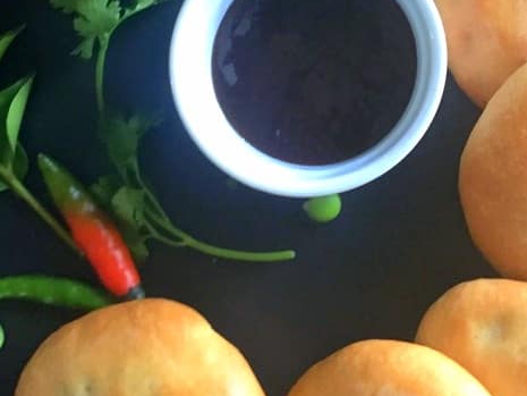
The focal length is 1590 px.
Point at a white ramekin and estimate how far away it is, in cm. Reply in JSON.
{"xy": [207, 25], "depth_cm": 39.3}
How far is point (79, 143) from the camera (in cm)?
40.4
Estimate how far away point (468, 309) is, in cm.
37.5
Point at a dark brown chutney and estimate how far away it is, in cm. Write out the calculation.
Position in the image: (314, 62)
Edges: (219, 102), (407, 24)
Apparent size = √((407 - 219)² + (102 - 24)²) = 204 px
Physical size ≈ 5.1 cm
Distance from the camera = focal length · physical size / apparent size = 1590 · 5.1 / 204 = 39.7 cm
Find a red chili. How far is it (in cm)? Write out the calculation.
Position in the image: (93, 230)
Edges: (42, 154), (137, 297)
Apparent size = √((137 - 42)² + (297 - 154)²) = 172 px
Physical size ≈ 4.2 cm
Distance from the camera = focal length · physical size / apparent size = 1590 · 4.2 / 172 = 38.8 cm
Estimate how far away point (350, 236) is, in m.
0.398
